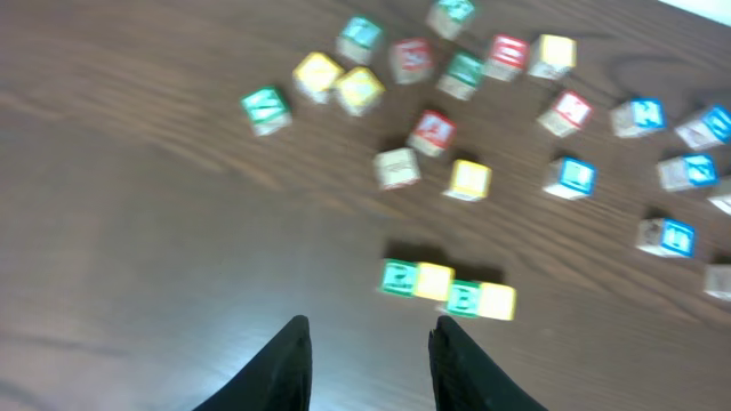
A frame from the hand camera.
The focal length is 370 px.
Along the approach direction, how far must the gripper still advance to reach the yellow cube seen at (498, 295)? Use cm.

~19.5 cm

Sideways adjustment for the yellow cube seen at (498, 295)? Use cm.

Right: 11.8 cm

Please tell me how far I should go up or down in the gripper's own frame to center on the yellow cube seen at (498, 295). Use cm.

Down: 14.8 cm

